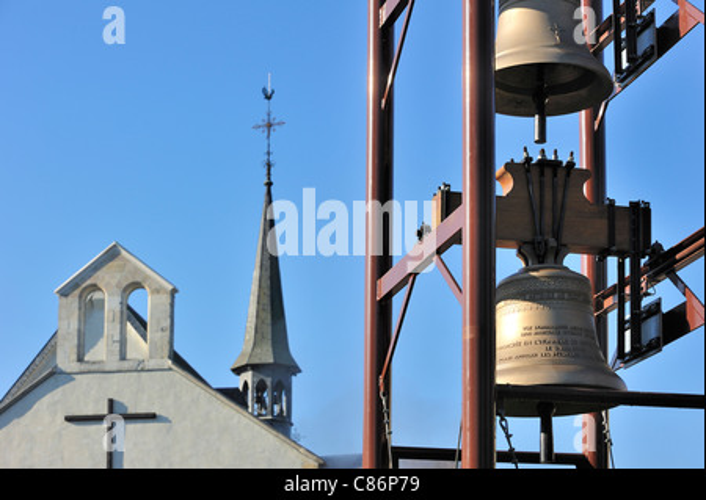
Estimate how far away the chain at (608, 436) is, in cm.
1954.7
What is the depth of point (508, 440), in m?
16.44
